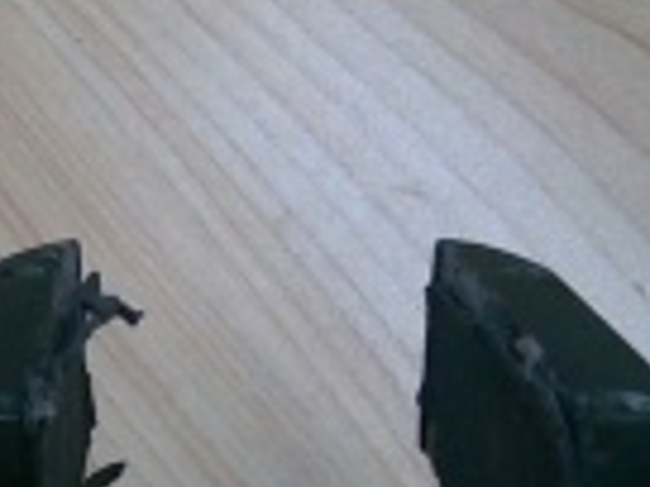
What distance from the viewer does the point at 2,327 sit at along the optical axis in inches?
3.33

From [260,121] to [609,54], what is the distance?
5.9 centimetres

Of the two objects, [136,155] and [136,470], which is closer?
[136,470]

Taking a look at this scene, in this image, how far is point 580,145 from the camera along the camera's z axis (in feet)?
0.58

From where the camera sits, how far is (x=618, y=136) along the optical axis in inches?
6.98

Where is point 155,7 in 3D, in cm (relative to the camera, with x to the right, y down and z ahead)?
(-3.3, -4.6, 19.9)

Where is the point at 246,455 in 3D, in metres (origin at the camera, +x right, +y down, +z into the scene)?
(-0.013, 0.034, 0.163)

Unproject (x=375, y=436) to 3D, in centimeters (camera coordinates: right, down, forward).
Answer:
(0.7, 3.0, 16.2)

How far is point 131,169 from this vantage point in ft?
0.61

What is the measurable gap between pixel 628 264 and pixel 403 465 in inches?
1.84

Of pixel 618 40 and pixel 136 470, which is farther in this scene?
pixel 618 40

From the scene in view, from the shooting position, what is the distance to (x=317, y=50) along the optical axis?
190 millimetres

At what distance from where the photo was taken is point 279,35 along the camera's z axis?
193 mm

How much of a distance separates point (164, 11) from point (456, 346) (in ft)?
0.40

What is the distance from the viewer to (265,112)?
187mm

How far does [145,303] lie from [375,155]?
0.05 m

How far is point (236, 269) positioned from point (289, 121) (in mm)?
29

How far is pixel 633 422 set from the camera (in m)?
0.08

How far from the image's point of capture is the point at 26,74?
19.6cm
